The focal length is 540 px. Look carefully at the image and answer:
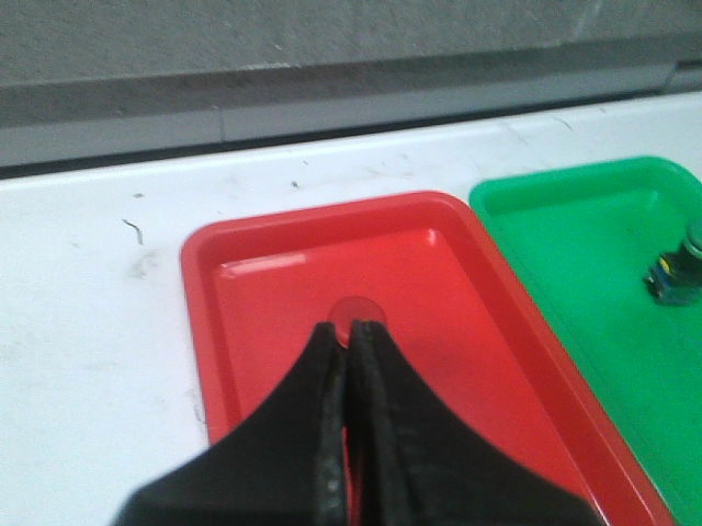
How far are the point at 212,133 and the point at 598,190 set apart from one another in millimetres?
403

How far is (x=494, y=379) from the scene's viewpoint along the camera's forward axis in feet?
1.35

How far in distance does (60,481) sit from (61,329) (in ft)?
0.38

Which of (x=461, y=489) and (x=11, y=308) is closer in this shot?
(x=461, y=489)

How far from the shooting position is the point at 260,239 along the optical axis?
459 mm

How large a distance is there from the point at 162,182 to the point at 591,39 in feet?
1.60

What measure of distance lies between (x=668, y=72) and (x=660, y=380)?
0.46 metres

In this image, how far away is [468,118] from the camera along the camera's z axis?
0.65 m

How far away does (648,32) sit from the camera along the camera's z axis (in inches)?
24.74

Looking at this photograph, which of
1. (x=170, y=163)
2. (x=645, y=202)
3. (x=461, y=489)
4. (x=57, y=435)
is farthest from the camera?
(x=645, y=202)

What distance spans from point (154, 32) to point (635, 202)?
0.52 meters

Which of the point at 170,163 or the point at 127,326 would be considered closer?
the point at 127,326

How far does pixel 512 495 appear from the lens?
6.1cm

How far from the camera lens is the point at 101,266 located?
0.45 metres

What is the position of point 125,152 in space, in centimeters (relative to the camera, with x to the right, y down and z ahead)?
(-22.4, -8.5, 53.6)

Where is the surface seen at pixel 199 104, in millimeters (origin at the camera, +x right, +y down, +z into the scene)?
(-143, -125, 505)

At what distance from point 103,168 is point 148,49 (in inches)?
4.85

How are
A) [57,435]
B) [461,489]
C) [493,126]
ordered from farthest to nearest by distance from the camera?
1. [493,126]
2. [57,435]
3. [461,489]

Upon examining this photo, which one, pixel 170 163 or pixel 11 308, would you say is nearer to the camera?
pixel 11 308

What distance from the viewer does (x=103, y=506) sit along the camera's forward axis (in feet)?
1.08

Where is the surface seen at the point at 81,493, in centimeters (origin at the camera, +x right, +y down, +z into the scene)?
(-16.5, 15.6, 33.2)

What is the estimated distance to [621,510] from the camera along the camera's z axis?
13.46 inches

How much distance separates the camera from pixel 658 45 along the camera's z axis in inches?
25.40
